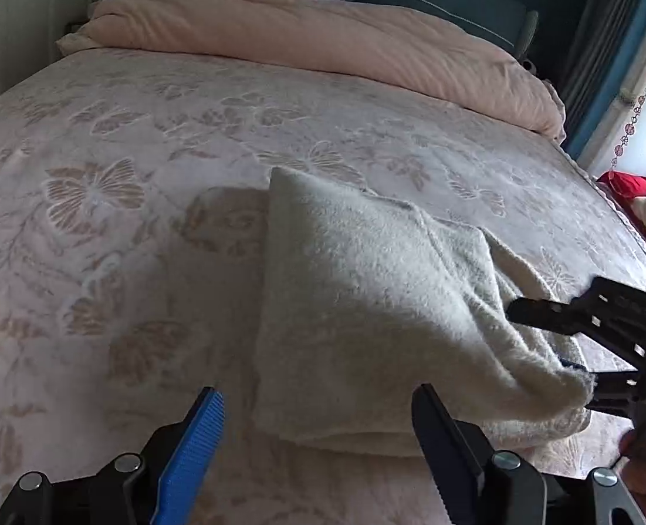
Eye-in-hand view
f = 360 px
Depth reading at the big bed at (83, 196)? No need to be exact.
About 310 millimeters
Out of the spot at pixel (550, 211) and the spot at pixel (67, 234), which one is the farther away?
The spot at pixel (550, 211)
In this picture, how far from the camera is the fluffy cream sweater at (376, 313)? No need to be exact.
About 204 millimeters
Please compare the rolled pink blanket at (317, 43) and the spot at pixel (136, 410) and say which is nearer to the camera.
The spot at pixel (136, 410)
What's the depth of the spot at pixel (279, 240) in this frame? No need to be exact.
About 261 millimeters
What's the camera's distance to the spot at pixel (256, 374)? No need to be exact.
About 229 millimeters
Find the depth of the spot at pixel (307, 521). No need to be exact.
About 167 millimeters
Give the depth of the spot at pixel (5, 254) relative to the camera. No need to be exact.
About 230 millimeters
